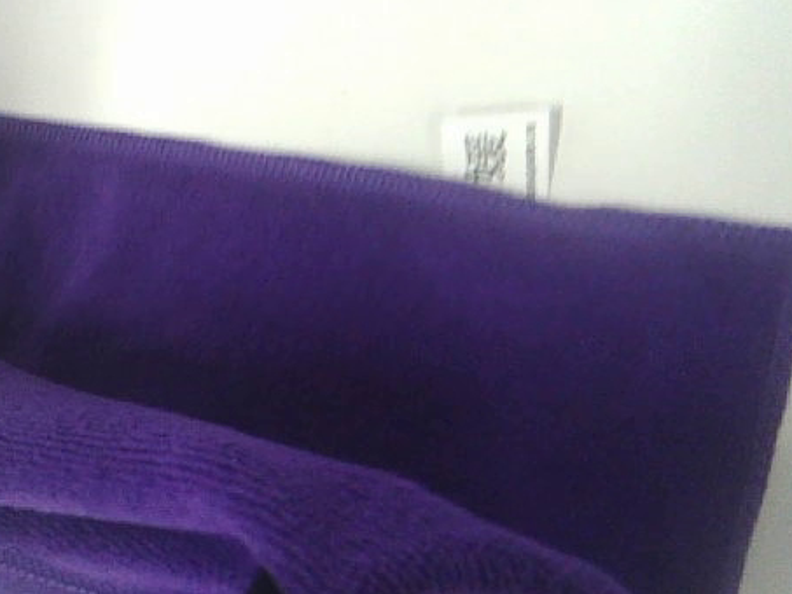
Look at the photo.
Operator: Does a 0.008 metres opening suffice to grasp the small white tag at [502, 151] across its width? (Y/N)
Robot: N
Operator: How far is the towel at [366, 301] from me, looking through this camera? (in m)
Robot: around 0.219 metres
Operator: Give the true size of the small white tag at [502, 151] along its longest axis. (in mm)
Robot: around 27 millimetres
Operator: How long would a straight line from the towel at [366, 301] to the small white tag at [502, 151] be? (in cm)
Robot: around 4.8 centimetres
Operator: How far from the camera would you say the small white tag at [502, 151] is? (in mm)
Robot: around 204 millimetres
